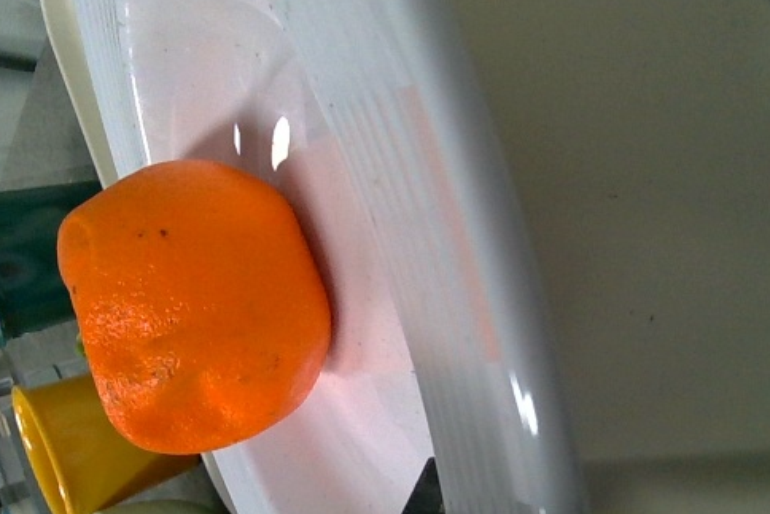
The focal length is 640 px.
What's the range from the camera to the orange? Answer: About 135 mm.
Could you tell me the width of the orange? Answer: About 54 mm.
